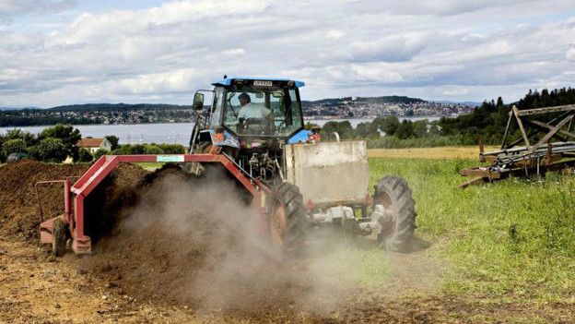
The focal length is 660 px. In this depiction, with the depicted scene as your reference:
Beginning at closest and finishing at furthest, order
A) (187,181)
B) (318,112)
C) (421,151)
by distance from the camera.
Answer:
(187,181)
(318,112)
(421,151)

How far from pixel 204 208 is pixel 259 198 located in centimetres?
84

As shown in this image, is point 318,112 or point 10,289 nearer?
point 10,289

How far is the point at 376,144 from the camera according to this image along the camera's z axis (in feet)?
178

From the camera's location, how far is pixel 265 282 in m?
7.51

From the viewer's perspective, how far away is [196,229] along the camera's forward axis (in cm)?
879

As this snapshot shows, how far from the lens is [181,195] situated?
9.62 metres

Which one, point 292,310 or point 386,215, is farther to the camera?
point 386,215

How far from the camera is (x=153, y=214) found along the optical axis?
31.0 ft

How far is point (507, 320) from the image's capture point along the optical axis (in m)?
6.14

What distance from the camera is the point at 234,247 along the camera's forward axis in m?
8.58

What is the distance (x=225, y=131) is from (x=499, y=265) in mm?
4418

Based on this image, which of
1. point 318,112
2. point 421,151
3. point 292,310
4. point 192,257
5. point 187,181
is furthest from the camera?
point 421,151

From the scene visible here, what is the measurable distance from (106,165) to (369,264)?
12.1 ft

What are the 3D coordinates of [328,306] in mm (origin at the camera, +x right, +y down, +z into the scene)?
(415, 1455, 6727)

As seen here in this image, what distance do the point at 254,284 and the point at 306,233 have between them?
1.65 metres

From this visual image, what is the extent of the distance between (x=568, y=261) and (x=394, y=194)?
7.62 ft

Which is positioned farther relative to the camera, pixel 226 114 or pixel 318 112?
pixel 318 112

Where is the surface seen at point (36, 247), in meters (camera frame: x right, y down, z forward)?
(-3.91, 1.33, 10.34)

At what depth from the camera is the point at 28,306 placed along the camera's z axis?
6883 millimetres

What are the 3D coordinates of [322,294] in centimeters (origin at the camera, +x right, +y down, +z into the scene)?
(37, 143, 717)

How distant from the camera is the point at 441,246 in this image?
32.0ft

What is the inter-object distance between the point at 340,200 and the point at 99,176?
3.25m
